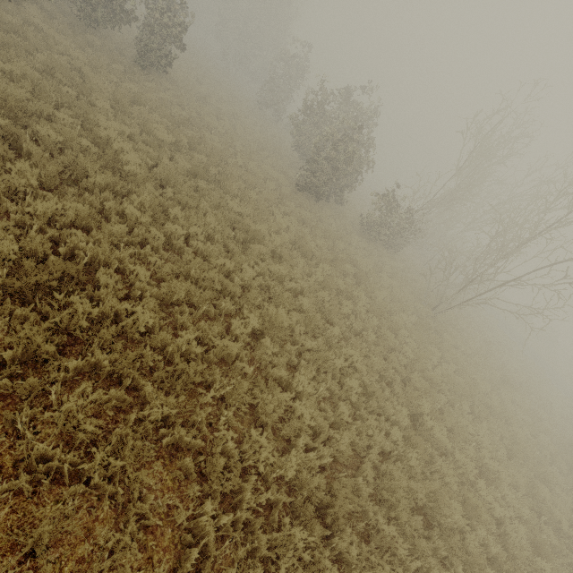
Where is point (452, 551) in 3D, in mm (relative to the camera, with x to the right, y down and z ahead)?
(3200, 5114, 5520)

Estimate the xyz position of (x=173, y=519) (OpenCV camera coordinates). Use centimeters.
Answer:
(-148, 304, 374)

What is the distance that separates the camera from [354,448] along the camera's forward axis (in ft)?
21.0

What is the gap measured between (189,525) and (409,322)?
12.4m

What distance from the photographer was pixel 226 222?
9578 millimetres

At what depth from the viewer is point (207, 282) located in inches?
271

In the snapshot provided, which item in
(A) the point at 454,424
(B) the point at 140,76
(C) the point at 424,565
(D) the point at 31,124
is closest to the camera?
(C) the point at 424,565

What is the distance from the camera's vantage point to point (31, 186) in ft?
19.1

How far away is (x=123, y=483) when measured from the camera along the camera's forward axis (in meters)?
3.51

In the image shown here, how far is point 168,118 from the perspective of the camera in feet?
42.0

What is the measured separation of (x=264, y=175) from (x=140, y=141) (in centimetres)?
721

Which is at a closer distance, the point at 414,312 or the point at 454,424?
the point at 454,424

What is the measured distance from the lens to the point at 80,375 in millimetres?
4234

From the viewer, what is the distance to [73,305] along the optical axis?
14.3 ft

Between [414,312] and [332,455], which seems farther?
[414,312]

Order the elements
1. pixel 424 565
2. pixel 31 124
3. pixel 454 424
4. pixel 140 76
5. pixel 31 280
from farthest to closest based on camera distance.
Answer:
pixel 140 76 → pixel 454 424 → pixel 31 124 → pixel 424 565 → pixel 31 280

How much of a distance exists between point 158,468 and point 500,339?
2631 centimetres

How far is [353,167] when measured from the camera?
18203 millimetres

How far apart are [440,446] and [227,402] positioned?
6.47 meters

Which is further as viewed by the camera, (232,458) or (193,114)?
(193,114)

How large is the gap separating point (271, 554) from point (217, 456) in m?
1.52

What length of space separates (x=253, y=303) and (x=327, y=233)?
26.8 feet

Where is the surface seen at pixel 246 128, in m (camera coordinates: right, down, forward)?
(-2.87, -11.38, 20.62)
